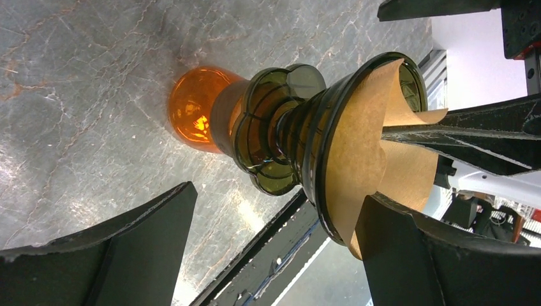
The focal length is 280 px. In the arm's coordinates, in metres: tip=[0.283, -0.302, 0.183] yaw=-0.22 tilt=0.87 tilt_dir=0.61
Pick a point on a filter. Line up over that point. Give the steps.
Filter: pixel (357, 153)
Spot straight below the gripper: (271, 188)
Offset right in the picture ≈ 0.010 m
Offset up in the picture ≈ 0.027 m
Picture right, in the arm's axes = (cos(yaw), sin(yaw)) = (cos(-0.22), sin(-0.22)) = (0.976, -0.218)
Picture up, in the arm's axes = (-sin(yaw), cos(yaw)) = (0.218, 0.976)
Move = offset right × picture right + offset up × picture up = 0.010 × (0.976, -0.218) + 0.027 × (0.218, 0.976) = (0.016, 0.024) m
New position = tip + move = (0.283, -0.302) + (0.016, 0.024) = (0.299, -0.278) m
Length of the move = √(0.016² + 0.024²) = 0.029 m
Lined up before the move (within 0.02 m)? 0.029 ≥ 0.02, so no
